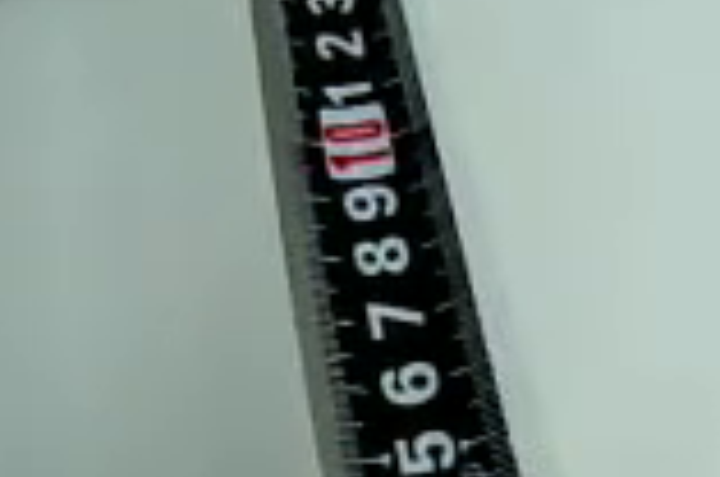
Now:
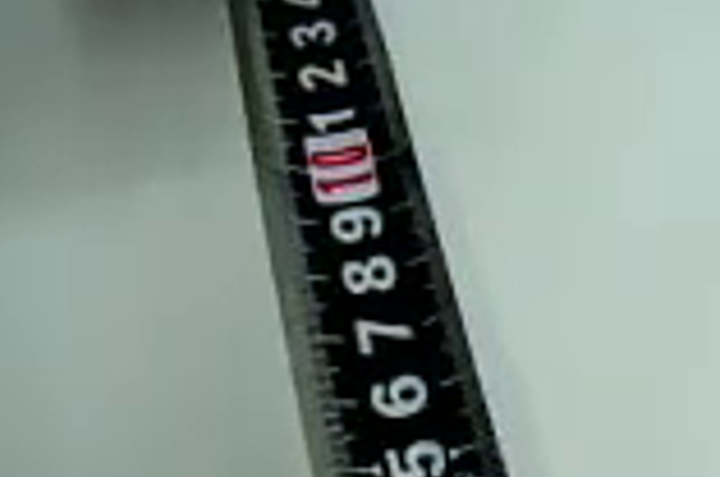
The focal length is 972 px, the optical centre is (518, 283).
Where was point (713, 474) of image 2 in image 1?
[657, 249]
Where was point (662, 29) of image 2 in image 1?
out of view
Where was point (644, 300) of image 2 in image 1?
[599, 95]
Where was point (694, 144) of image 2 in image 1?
out of view
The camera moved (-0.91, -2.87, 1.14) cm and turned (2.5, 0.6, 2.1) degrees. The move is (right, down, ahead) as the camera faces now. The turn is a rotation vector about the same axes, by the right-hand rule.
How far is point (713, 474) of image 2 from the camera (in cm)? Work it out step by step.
In image 1: (657, 249)
Lens distortion: small
Corrected for the turn = (657, 249) rotated by (-2.5, -0.6, -2.1) degrees = (646, 287)
Disparity in y = 287 − 474 = -187 px
Pixels from centre = 287 − 283 = 4 px
Depth = (focal length × move down − pixels from centre × move ahead) ÷ disparity = (972 × (-2.87) − 4 × 1.14) ÷ (-187) = (-2789.64 − 4.56) ÷ (-187) = -2794.2 ÷ (-187) = 14.9 cm
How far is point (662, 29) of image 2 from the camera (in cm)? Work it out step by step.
In image 1: out of view, so can't triangulate
Depth ≈ 17.7 cm
